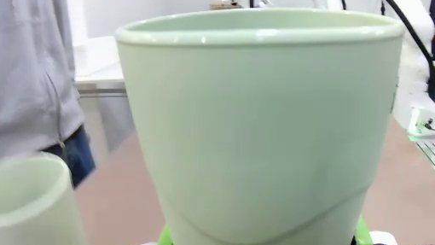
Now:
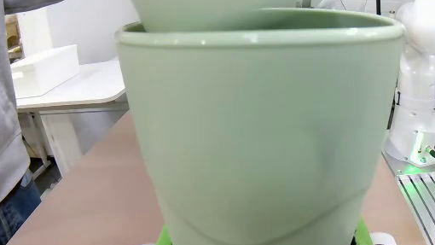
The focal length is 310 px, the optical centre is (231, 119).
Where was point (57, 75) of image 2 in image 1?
[100, 60]
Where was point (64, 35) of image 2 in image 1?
[97, 29]
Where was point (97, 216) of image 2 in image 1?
hidden
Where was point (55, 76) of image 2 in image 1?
[99, 60]
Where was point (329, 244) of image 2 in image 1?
on the gripper
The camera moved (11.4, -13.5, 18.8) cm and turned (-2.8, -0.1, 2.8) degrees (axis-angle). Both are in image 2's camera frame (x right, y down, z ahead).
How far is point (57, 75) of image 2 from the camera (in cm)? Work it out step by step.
Same point in image 1: (100, 60)
Lens distortion: too large to triangulate
Depth by eye ≈ 122.5 cm
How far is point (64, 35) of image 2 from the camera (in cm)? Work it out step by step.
Same point in image 1: (97, 29)
Lens distortion: too large to triangulate
Depth by eye ≈ 177.2 cm
